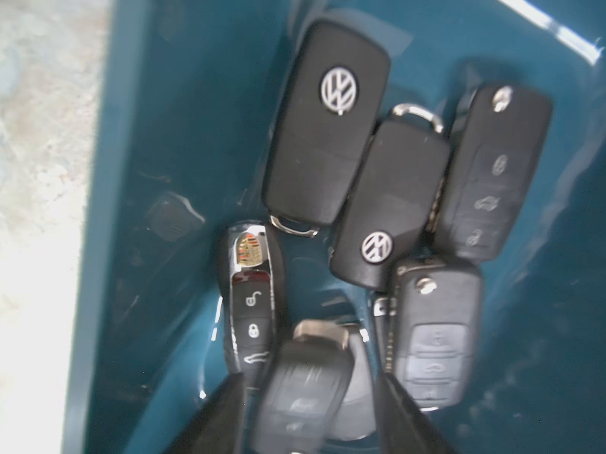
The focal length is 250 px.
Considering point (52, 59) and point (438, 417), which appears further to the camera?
point (438, 417)

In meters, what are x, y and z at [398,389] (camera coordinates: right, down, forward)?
(0.030, 0.048, 0.077)

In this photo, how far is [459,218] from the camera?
0.299 feet

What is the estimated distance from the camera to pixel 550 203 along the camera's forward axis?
0.11 m

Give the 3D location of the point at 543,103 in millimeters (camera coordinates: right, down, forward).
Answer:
(80, -39, 83)

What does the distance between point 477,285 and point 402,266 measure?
2.8 centimetres

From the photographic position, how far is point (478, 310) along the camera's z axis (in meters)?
0.09

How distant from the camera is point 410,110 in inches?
3.81

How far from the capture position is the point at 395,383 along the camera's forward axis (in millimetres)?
80

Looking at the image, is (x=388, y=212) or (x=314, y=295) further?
(x=314, y=295)

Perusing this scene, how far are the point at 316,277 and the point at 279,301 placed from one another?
20 millimetres

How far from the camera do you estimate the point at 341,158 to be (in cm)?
8.8

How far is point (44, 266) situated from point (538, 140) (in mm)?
203

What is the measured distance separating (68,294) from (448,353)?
0.17 metres

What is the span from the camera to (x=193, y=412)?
0.12m

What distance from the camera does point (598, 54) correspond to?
96 mm

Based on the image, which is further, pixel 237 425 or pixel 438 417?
pixel 438 417
